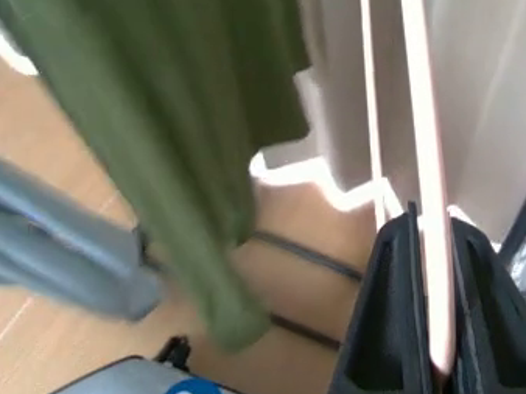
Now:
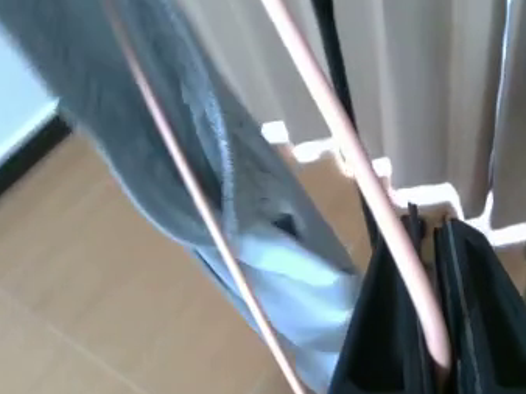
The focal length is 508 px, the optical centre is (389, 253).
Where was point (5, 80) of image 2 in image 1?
out of view
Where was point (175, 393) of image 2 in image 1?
out of view
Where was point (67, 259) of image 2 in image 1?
out of view
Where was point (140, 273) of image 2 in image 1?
out of view
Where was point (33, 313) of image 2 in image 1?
out of view
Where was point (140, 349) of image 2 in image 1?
out of view
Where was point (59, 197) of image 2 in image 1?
out of view
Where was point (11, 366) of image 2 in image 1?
out of view
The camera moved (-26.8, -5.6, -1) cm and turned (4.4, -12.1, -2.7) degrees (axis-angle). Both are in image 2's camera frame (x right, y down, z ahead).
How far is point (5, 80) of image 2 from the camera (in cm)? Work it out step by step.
Same point in image 1: out of view, so can't triangulate
Depth ≈ 158.0 cm
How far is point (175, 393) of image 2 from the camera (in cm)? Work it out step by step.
Same point in image 1: out of view, so can't triangulate
Depth ≈ 115.4 cm
